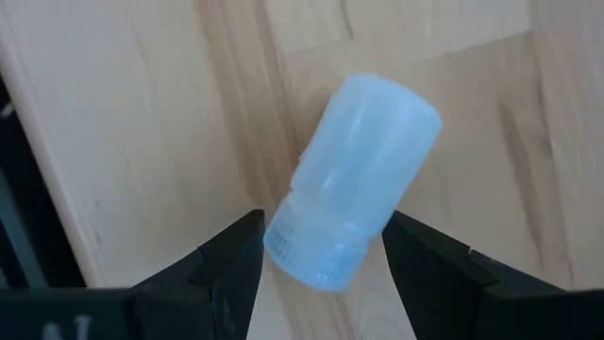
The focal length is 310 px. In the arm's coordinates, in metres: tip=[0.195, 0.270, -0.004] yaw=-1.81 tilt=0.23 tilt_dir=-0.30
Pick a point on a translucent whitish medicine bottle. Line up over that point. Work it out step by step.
Translucent whitish medicine bottle: pixel (354, 175)
Spot straight below the gripper: (330, 221)
Gap right in the picture: about 0.006 m
Gap up in the picture: about 0.019 m
Picture right, in the arm's axes = (cos(yaw), sin(yaw)) = (cos(-1.81), sin(-1.81)) = (-0.237, -0.972)
Picture up, in the arm's axes = (-sin(yaw), cos(yaw)) = (0.972, -0.237)
Move = gap right * picture right + gap up * picture up = 0.006 * (-0.237, -0.972) + 0.019 * (0.972, -0.237) = (0.017, -0.010) m
Goal = tip + move = (0.195, 0.270) + (0.017, -0.010) = (0.212, 0.260) m
Distance to move = sqrt(0.017^2 + (-0.010)^2) = 0.01972 m
Lined up before the move (within 0.02 m)? 0.01972 < 0.02, so yes
